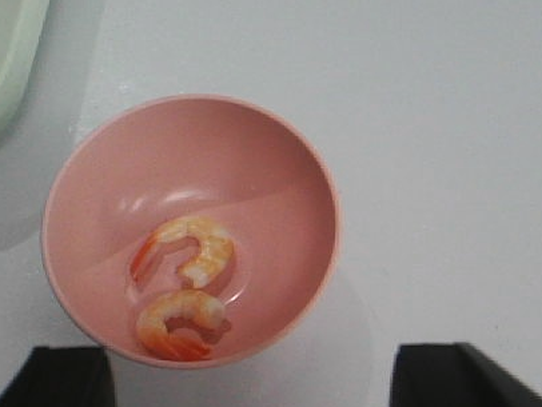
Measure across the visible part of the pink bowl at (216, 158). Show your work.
Actual span ~ 13.3 cm
Opposite edges: (43, 231), (338, 231)
Span in pixels = 338 - 43 = 295 px
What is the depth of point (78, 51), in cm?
41.5
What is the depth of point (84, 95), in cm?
40.0
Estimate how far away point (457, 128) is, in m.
0.39
